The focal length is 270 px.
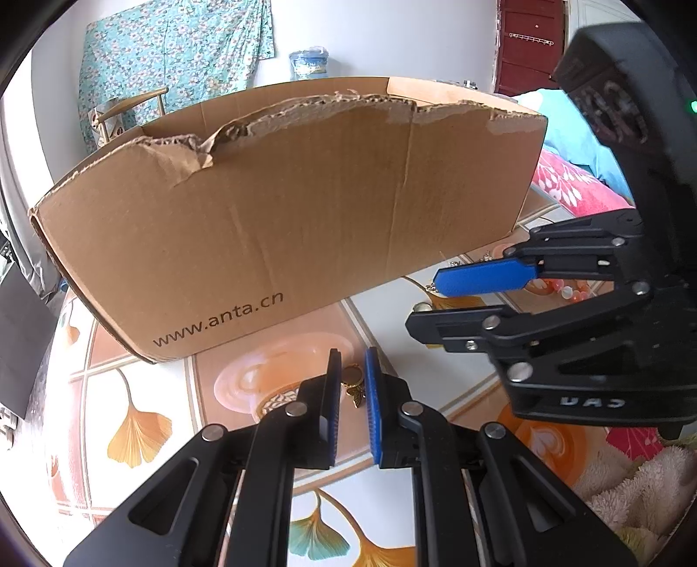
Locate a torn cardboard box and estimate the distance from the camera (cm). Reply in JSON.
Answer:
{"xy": [283, 218], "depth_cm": 10.1}

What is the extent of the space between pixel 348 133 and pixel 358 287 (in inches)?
3.51

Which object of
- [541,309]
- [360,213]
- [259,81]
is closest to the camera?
[360,213]

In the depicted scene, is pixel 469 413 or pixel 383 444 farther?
pixel 469 413

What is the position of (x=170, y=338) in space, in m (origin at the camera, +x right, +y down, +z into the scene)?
(-0.091, 0.023, 0.114)

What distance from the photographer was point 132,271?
0.081 m

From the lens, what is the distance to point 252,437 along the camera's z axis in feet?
0.227

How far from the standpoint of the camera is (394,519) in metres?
0.078

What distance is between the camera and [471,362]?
0.418 feet

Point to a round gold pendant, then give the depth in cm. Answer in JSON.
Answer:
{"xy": [352, 378], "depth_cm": 12.2}

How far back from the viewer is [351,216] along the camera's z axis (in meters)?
0.116

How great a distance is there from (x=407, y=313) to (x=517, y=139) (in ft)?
0.436

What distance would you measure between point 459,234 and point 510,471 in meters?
0.149

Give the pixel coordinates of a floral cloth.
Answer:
(174, 48)

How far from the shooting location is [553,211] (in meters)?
0.228

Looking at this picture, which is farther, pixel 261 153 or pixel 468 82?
pixel 468 82

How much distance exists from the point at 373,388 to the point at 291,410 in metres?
0.030

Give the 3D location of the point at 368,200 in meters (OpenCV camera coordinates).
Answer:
(0.009, -0.041, 0.114)

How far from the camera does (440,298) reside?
0.157m

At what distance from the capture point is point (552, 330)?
0.214 feet
